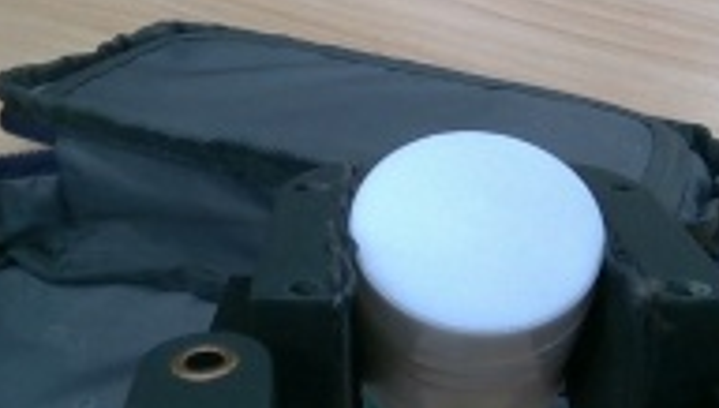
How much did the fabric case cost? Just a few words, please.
Can't tell from the photo.
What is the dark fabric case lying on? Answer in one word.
Table
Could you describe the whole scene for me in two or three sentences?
A dark grey-green fabric case lies open on a light, wood-grained surface. In front of it is a round object with a bright whitish top, sitting between two dark gripper-like parts. A dark tab with a brass-coloured ring around a hole is visible near the bottom left.
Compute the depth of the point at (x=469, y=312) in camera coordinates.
8.0 cm
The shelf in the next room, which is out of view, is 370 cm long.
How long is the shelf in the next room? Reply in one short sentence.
The shelf in the next room is 370 cm long.
